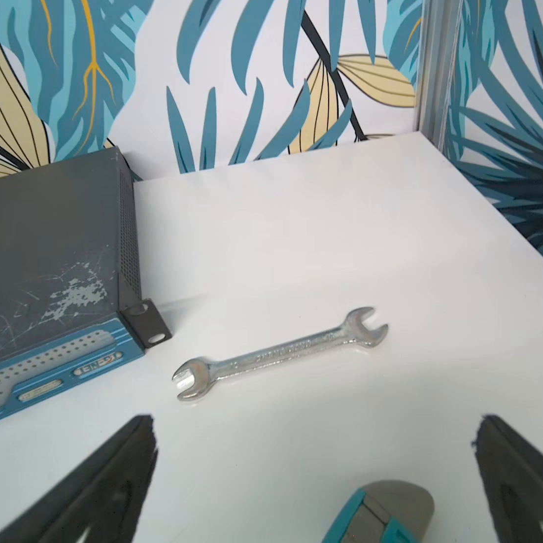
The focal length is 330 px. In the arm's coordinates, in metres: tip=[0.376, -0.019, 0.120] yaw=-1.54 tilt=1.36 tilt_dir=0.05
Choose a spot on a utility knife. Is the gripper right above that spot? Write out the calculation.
Utility knife: at (381, 512)
Where the gripper would land: (337, 529)
Gap right in the picture ≈ 0.020 m
Gap up in the picture ≈ 0.005 m
Picture right, in the arm's axes = (cos(yaw), sin(yaw)) = (cos(-1.54), sin(-1.54)) = (0.031, -1.000)
Picture up, in the arm's axes = (-sin(yaw), cos(yaw)) = (1.000, 0.031)
Move = gap right · picture right + gap up · picture up = 0.020 · (0.031, -1.000) + 0.005 · (1.000, 0.031) = (0.006, -0.020) m
Goal = tip + move = (0.376, -0.019) + (0.006, -0.020) = (0.382, -0.039) m
Distance to move = √(0.006² + (-0.020)²) = 0.021 m
Lined up (within 0.02 m)? 0.021 ≥ 0.02, so no
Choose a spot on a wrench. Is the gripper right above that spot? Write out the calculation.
Wrench: at (281, 353)
Where the gripper would land: (337, 529)
Gap right in the picture ≈ -0.036 m
Gap up in the picture ≈ 0.097 m
Picture right, in the arm's axes = (cos(yaw), sin(yaw)) = (cos(-1.54), sin(-1.54)) = (0.031, -1.000)
Picture up, in the arm's axes = (-sin(yaw), cos(yaw)) = (1.000, 0.031)
Move = gap right · picture right + gap up · picture up = -0.036 · (0.031, -1.000) + 0.097 · (1.000, 0.031) = (0.096, 0.039) m
Goal = tip + move = (0.376, -0.019) + (0.096, 0.039) = (0.472, 0.020) m
Distance to move = √(0.096² + 0.039²) = 0.104 m
Lined up (within 0.02 m)? 0.104 ≥ 0.02, so no
